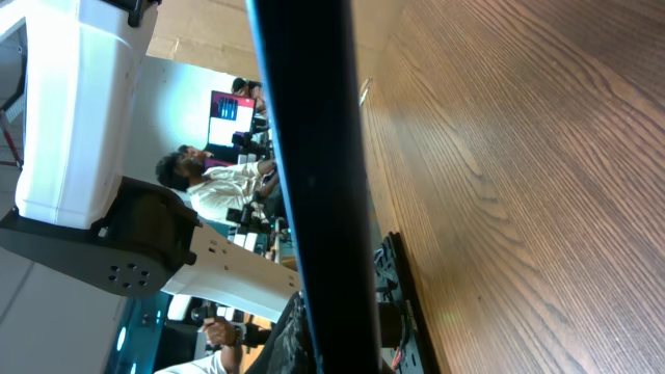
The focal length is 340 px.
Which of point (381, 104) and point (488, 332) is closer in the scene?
point (488, 332)

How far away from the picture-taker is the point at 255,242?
1848mm

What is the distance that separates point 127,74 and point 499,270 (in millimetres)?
409

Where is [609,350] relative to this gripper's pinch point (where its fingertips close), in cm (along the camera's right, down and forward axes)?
(21.6, 9.2, 16.3)

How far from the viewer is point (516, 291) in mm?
342

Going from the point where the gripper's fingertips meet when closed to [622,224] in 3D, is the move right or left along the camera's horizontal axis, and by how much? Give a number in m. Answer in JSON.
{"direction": "right", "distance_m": 0.229}

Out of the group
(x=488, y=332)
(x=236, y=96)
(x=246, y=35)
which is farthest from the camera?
(x=236, y=96)

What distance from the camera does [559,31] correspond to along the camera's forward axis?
1.098ft

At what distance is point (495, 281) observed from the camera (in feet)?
1.22

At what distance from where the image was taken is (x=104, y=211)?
1.075ft

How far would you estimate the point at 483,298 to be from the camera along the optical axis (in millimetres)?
383

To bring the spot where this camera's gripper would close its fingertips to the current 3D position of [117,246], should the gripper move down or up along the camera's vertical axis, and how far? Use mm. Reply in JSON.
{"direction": "down", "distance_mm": 26}

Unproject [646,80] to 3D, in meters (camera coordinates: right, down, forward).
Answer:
(0.244, -0.081, 0.257)

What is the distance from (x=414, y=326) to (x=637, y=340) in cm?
25.7

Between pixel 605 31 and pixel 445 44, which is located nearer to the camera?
pixel 605 31

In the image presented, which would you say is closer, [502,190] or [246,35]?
[502,190]

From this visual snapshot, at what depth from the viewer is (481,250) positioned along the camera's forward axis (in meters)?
0.40

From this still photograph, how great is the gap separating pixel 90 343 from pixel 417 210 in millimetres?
4277

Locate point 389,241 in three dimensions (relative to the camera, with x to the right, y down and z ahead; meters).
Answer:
(0.101, 0.095, 0.572)

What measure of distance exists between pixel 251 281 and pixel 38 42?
29.9 cm

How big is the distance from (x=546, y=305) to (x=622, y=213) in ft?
0.35

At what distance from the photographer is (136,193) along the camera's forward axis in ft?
1.16

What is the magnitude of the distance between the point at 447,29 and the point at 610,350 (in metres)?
0.46

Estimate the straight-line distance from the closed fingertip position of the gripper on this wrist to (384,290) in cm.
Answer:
45.7

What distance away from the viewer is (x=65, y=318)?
3.44 metres

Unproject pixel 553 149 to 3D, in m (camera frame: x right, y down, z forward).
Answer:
(0.217, -0.035, 0.324)

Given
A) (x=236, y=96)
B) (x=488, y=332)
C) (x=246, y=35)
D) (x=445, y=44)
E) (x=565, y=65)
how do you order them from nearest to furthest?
(x=565, y=65)
(x=488, y=332)
(x=445, y=44)
(x=246, y=35)
(x=236, y=96)
